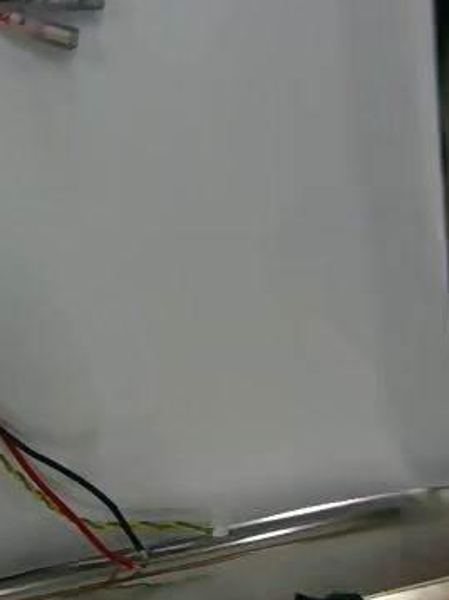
Estimate the distance from the camera to the spot at pixel x=10, y=310. (Unit: centimeters) A rough figure will do. Return JSON. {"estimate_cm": 18}
Tell me the distance from the camera to the spot at pixel x=9, y=101. (Unit: centimeters) A rough figure will do. Return JSON. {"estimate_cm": 16}
Check whether the spot at pixel x=76, y=168 lies at a greater depth than the spot at pixel x=421, y=540. Return JSON. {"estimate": false}
I'm wondering how far the spot at pixel x=10, y=310 is from the spot at pixel x=9, y=101. (Unit: centimeters) A rough figure will do. Return JSON. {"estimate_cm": 6}
Distance of the spot at pixel x=92, y=362 from the lens (centimeters)? A rough figure will do. Return JSON. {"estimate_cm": 19}
How far is the spot at pixel x=92, y=362 from the spot at pixel x=76, y=168 (centimeters)? A rough figure will do. Return JSON. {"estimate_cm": 6}
13 cm: is the spot at pixel x=227, y=118 farther than that from the camera? Return JSON. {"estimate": true}
Need depth of the spot at pixel x=412, y=108 from the camera. (Unit: centimeters) A rough figure will do. Return JSON. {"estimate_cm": 18}
